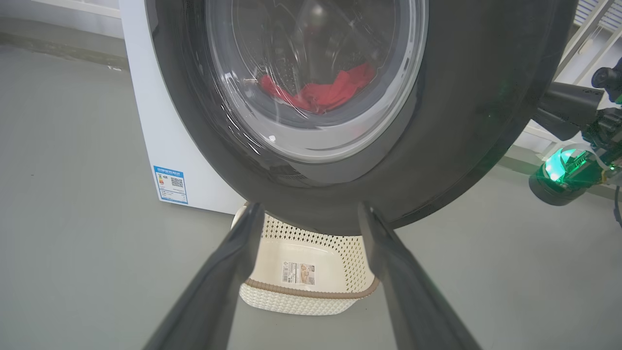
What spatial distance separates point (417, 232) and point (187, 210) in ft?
2.170

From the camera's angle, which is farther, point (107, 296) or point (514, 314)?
point (514, 314)

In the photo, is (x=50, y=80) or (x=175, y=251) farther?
(x=50, y=80)

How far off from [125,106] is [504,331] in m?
1.351

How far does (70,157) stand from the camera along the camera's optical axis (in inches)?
25.40

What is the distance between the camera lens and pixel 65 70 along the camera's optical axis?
954mm

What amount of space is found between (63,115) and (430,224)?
4.197 ft

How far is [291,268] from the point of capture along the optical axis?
1.784 ft

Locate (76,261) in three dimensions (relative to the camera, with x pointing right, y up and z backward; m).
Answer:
(-0.468, -0.184, -0.451)

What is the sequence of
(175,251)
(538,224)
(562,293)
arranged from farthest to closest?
1. (538,224)
2. (562,293)
3. (175,251)

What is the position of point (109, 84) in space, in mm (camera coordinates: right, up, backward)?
(-828, 351, -940)

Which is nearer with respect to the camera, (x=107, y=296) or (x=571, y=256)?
(x=107, y=296)

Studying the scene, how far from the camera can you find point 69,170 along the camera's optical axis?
614mm

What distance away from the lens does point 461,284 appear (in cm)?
61.6

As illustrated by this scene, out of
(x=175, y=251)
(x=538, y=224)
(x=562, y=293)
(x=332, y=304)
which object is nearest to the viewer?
(x=332, y=304)

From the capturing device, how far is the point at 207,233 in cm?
56.9

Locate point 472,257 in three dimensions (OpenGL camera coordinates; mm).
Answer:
(484, -263, -699)

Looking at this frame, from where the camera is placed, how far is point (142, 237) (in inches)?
20.66

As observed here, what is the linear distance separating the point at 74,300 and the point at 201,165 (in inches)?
12.84

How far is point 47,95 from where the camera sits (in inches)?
32.21

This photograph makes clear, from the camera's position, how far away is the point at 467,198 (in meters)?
0.918

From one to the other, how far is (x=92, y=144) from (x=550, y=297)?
1.425 metres
